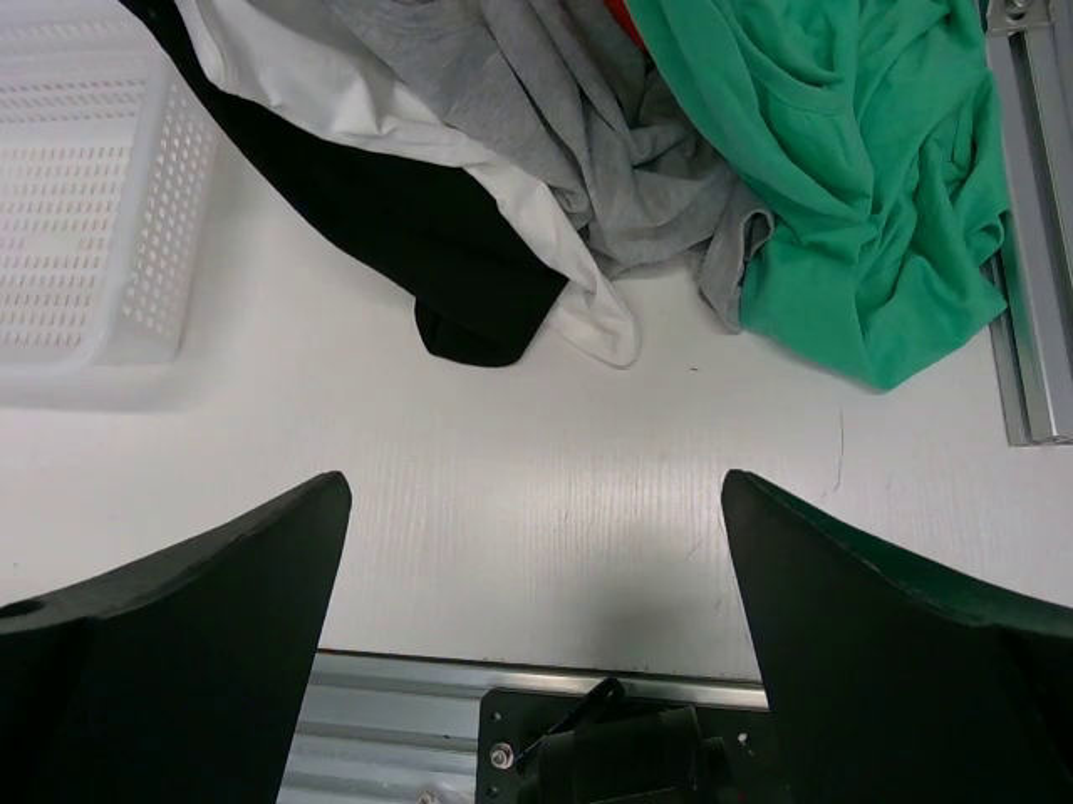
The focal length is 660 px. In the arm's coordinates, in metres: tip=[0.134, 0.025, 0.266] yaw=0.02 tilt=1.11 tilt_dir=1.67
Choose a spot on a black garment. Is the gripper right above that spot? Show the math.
Black garment: at (419, 221)
Going straight down, the gripper lands at: (609, 532)
Error right in the image ≈ -0.105 m
Error up in the image ≈ 0.185 m
Image right, in the arm's axes = (cos(yaw), sin(yaw)) = (cos(0.02), sin(0.02)) = (1.000, 0.020)
Image up, in the arm's axes = (-sin(yaw), cos(yaw)) = (-0.020, 1.000)
Move = error right * image right + error up * image up = -0.105 * (1.000, 0.020) + 0.185 * (-0.020, 1.000) = (-0.109, 0.183) m
Target = tip + move = (0.134, 0.025) + (-0.109, 0.183) = (0.025, 0.208) m
Distance to move = sqrt((-0.109)^2 + 0.183^2) = 0.213 m
Lined up (within 0.02 m)? 0.213 >= 0.02, so no
